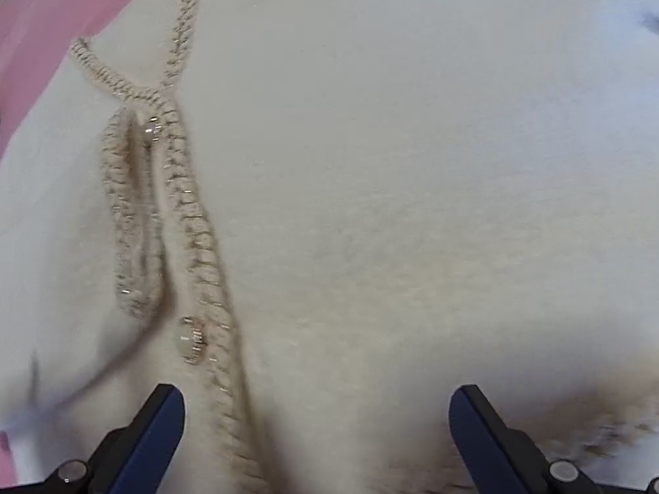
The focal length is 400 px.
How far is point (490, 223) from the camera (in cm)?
14.0
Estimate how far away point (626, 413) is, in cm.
10.7
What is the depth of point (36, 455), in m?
0.243
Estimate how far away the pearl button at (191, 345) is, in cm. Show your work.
True size: about 2.2 cm
Edge pixels: (191, 317), (191, 363)
Size in pixels = 363 - 317 = 46 px
Distance from the camera = focal length * true size / size in pixels = 400 * 2.2 / 46 = 19.1 cm
